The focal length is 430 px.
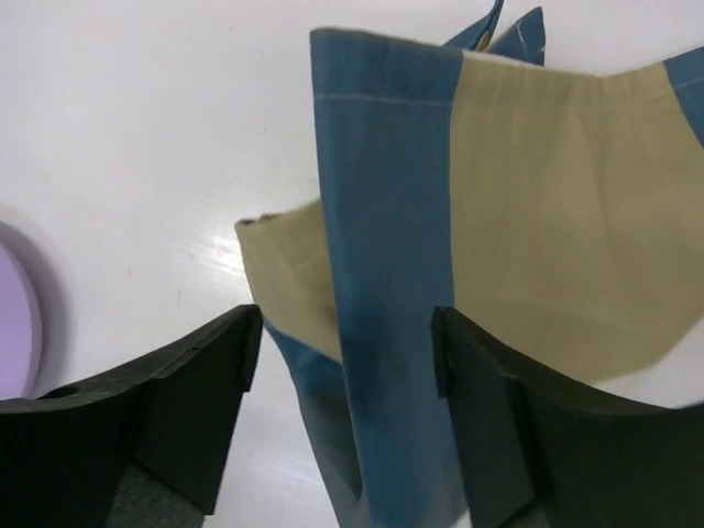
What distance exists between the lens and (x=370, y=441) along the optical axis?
0.538ft

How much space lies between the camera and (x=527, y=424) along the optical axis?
0.073m

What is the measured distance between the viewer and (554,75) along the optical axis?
0.848 ft

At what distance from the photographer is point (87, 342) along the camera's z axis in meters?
0.332

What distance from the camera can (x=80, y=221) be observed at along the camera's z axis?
0.337 meters

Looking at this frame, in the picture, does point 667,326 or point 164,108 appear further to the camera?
point 164,108

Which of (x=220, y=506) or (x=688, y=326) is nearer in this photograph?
(x=688, y=326)

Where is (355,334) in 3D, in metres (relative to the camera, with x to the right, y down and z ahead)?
(-0.002, 0.027, 0.156)

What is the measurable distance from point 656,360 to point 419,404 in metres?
0.183

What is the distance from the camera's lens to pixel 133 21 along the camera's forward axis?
338mm

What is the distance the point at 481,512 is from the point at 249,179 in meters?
0.269

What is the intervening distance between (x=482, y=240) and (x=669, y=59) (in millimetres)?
169

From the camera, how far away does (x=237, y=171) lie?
318 millimetres

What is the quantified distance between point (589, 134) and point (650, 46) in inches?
2.85

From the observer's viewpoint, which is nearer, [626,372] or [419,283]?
[419,283]

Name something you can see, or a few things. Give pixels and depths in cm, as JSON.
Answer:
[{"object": "mat", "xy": [385, 220], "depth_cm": 16.5}]

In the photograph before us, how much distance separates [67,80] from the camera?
34.5 cm

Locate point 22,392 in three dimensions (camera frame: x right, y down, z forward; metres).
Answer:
(-0.266, 0.103, 0.335)
